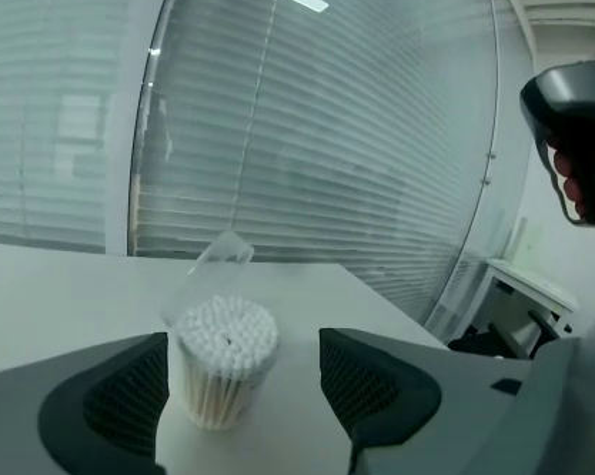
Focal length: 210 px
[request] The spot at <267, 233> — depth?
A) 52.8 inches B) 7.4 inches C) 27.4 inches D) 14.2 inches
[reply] D
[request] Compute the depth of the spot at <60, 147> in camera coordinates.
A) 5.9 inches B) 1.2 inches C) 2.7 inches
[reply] A
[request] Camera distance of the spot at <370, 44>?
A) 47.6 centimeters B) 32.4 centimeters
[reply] B
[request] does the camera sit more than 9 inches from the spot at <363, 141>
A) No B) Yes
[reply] B
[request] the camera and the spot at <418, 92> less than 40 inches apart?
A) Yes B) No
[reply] A
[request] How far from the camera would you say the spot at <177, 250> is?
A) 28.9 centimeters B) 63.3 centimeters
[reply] A
